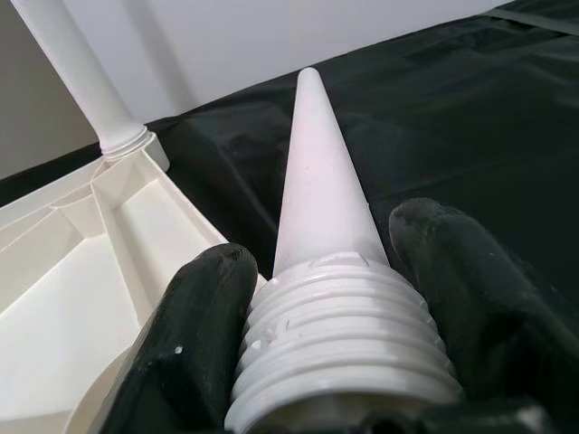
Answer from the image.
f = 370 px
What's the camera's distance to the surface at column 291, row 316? About 0.068 metres.
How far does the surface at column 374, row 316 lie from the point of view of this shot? About 0.065 metres.
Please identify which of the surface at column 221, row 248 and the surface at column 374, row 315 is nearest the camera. The surface at column 374, row 315.
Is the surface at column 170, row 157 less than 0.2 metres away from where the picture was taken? No.
